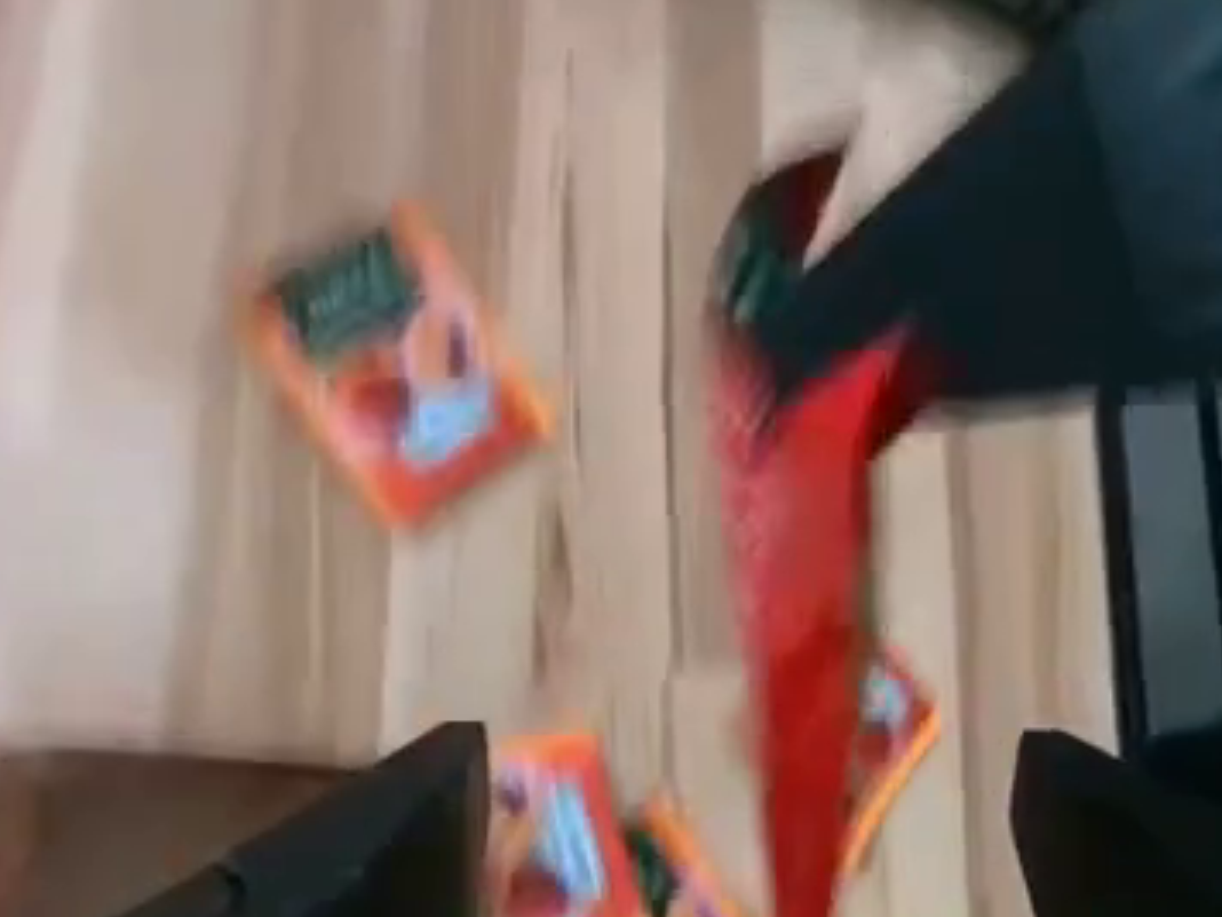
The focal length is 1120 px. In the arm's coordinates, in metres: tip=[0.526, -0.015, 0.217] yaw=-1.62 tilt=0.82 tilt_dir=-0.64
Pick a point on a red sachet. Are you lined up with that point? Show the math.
Red sachet: pixel (798, 444)
Spot straight below the gripper: (776, 788)
Offset right in the image: about -0.011 m
Offset up in the image: about 0.026 m
Image right, in the arm's axes = (cos(yaw), sin(yaw)) = (cos(-1.62), sin(-1.62)) = (-0.049, -0.999)
Image up, in the arm's axes = (-sin(yaw), cos(yaw)) = (0.999, -0.049)
Move = offset right * image right + offset up * image up = -0.011 * (-0.049, -0.999) + 0.026 * (0.999, -0.049) = (0.027, 0.010) m
Goal = tip + move = (0.526, -0.015) + (0.027, 0.010) = (0.553, -0.005) m
Length of the move = sqrt(0.027^2 + 0.010^2) = 0.029 m
Lined up (within 0.02 m)? 0.029 >= 0.02, so no
